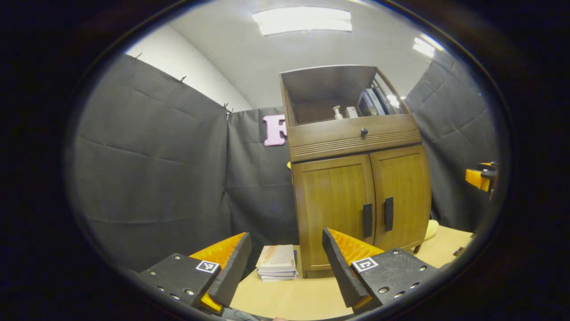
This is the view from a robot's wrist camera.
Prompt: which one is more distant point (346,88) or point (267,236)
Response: Point (267,236)

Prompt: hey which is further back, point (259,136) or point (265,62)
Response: Point (265,62)

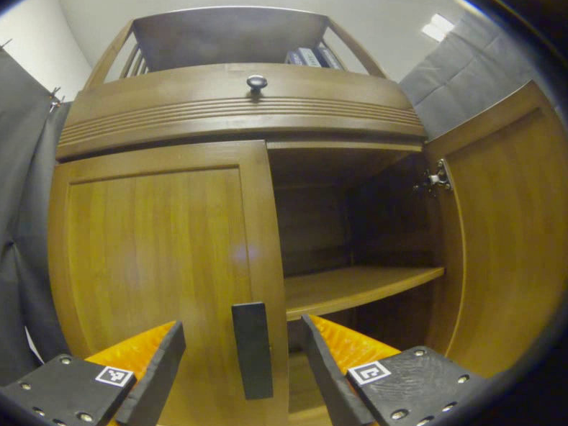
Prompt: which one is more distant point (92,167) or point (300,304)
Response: Point (300,304)

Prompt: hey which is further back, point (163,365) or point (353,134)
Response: Point (353,134)

